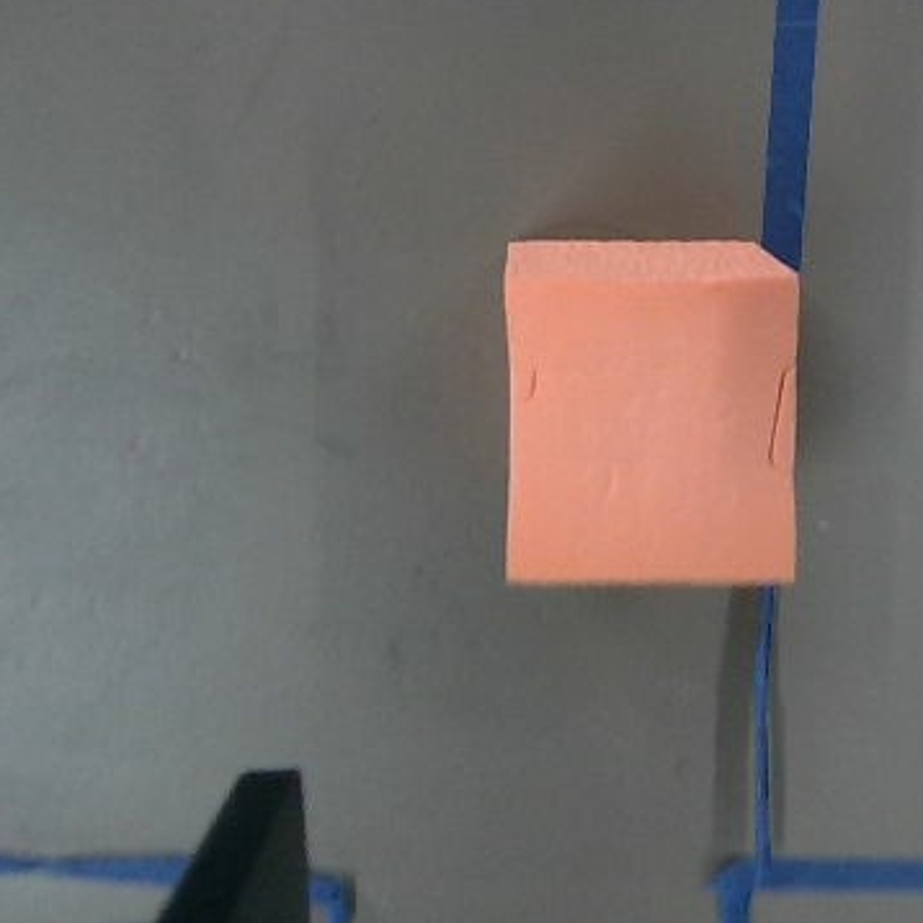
the orange block at [650, 349] distance (gripper tips):
9 centimetres
